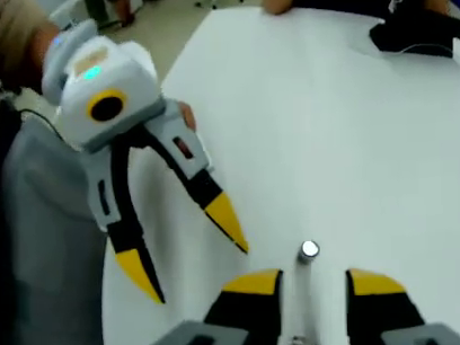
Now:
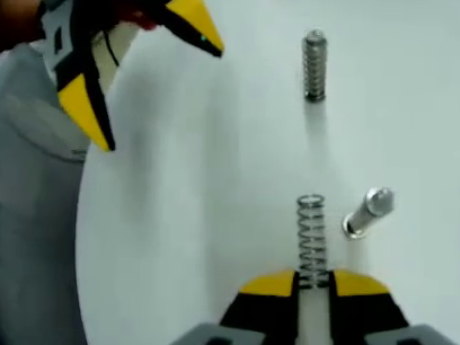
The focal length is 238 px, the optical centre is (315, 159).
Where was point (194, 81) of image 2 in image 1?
hidden
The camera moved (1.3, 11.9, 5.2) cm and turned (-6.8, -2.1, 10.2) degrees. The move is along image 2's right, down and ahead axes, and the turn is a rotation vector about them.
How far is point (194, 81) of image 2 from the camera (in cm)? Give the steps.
Same point in image 1: hidden, so can't triangulate
Depth ≈ 18.9 cm
